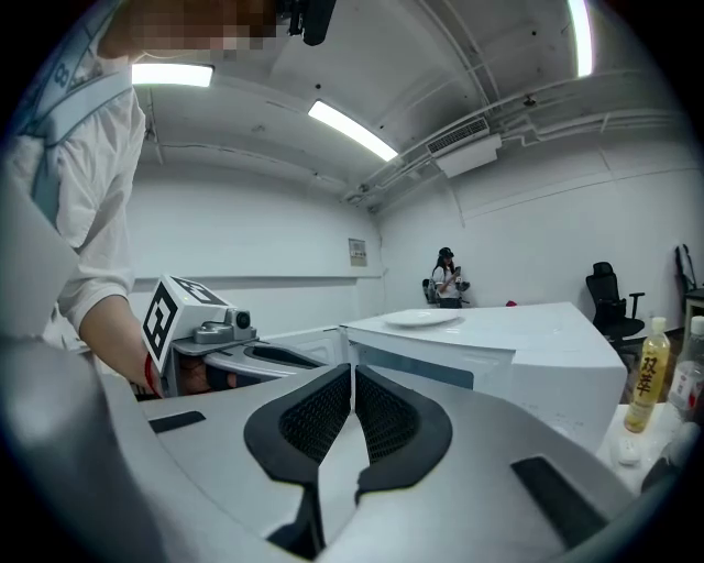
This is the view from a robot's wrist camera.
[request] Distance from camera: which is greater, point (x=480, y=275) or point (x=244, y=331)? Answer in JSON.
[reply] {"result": "point (x=480, y=275)"}
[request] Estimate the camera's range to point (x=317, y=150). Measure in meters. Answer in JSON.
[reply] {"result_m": 2.09}
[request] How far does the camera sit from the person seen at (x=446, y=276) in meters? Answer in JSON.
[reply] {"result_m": 2.15}
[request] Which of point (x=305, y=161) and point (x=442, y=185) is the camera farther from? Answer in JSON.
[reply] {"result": "point (x=442, y=185)"}
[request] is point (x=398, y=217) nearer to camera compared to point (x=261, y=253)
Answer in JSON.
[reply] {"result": false}
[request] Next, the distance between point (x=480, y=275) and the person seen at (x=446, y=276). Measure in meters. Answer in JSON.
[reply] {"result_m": 0.65}
